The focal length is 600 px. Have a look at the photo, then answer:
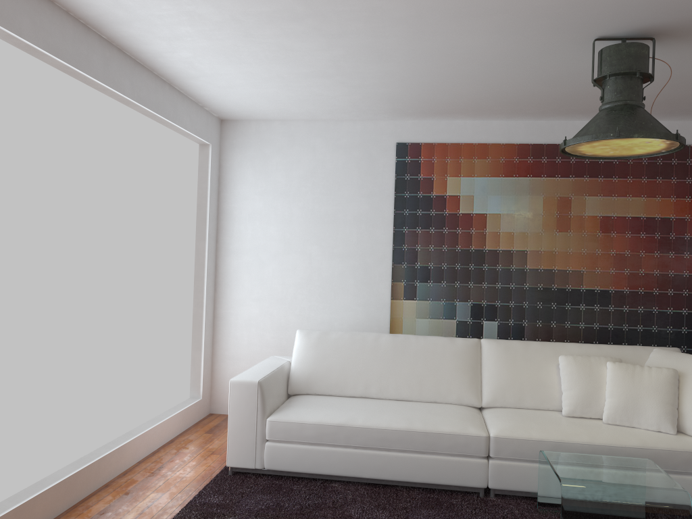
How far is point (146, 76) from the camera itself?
3.78 meters

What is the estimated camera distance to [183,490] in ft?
11.1

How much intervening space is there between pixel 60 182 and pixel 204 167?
2.18 m

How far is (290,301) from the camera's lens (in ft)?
16.5

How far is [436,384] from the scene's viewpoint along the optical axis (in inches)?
156

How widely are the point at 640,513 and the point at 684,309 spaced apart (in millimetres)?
2439

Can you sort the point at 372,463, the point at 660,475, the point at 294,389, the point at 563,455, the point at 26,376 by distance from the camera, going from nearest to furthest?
the point at 660,475 < the point at 563,455 < the point at 372,463 < the point at 294,389 < the point at 26,376

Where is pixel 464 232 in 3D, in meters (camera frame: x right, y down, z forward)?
(0.95, -0.22, 4.82)

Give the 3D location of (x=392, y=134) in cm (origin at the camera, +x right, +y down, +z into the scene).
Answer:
(39, -103, 492)

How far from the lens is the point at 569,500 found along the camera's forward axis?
8.85ft

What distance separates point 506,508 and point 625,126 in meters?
2.07

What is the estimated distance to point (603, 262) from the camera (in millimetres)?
4674

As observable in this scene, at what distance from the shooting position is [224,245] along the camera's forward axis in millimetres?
5106

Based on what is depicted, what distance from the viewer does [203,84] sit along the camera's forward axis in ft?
13.5

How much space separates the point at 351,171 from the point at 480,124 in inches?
43.7

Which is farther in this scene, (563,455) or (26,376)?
(26,376)

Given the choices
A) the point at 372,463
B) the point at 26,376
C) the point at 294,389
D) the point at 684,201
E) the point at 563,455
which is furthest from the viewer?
the point at 26,376

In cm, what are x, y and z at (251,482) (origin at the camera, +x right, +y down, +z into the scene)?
(-55, 130, 350)

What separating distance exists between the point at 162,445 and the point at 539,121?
3748 millimetres

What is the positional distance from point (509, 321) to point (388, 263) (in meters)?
1.06

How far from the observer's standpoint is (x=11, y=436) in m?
5.60

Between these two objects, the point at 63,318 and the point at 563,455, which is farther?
the point at 63,318

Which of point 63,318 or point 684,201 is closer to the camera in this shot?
point 684,201
